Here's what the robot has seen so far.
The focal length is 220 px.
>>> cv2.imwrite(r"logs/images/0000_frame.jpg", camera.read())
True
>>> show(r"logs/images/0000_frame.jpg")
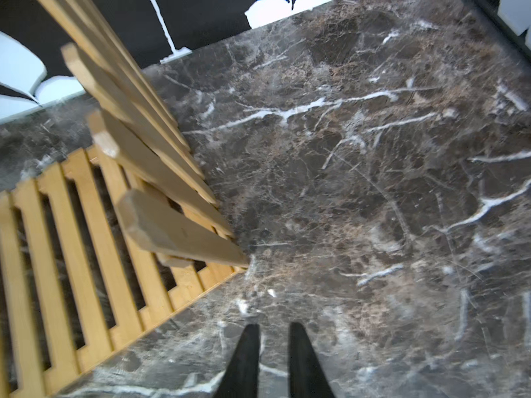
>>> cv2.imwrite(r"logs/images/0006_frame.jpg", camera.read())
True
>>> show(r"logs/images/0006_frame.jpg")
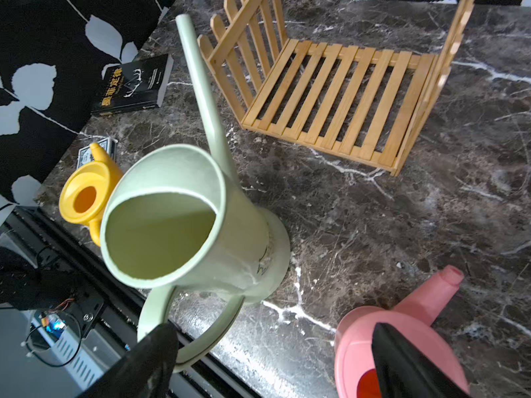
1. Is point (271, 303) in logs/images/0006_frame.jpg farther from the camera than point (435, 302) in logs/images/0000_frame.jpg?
Yes
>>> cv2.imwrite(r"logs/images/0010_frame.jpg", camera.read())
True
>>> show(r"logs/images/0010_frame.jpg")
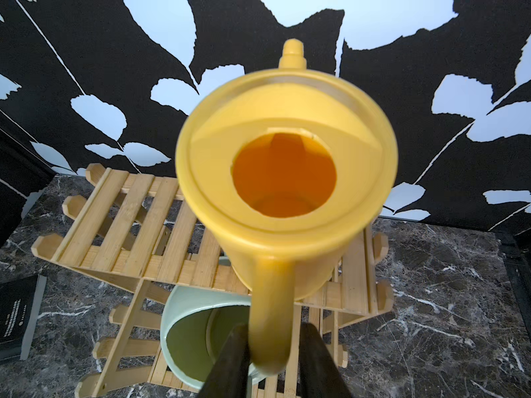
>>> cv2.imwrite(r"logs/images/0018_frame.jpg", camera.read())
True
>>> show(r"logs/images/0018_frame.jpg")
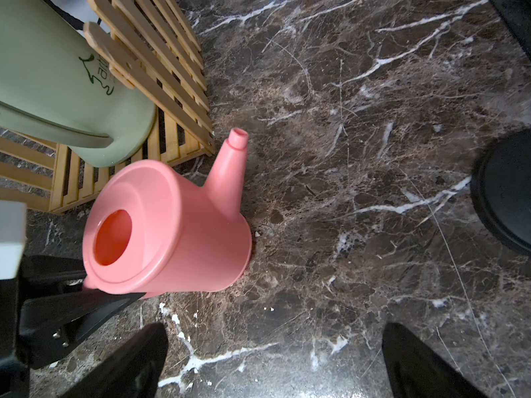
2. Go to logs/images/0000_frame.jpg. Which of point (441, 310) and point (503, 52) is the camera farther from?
point (503, 52)
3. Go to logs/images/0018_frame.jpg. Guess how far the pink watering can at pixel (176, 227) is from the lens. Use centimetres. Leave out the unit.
14.7
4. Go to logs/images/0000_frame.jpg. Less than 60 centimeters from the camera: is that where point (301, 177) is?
Yes
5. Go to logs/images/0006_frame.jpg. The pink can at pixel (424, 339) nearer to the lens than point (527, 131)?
Yes
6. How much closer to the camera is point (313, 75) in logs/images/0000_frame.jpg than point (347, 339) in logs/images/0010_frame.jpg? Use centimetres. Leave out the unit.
10.6
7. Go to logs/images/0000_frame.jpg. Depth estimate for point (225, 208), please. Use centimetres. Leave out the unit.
24.6
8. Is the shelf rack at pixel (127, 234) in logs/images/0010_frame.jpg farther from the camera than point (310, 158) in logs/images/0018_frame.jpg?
No
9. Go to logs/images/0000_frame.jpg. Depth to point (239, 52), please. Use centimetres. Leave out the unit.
31.2
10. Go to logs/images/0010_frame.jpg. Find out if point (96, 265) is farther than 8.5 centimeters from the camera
Yes
